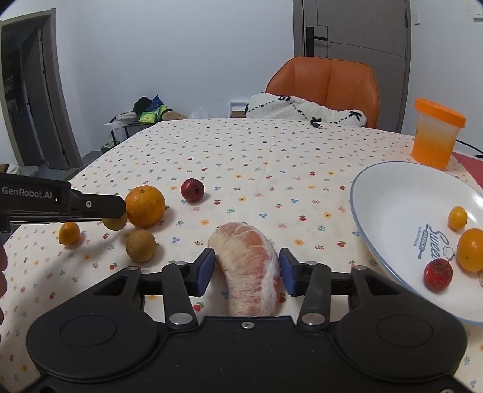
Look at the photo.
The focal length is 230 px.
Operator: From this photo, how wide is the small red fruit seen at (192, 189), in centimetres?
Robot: ~2.5cm
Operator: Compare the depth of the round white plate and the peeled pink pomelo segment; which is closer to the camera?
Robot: The peeled pink pomelo segment
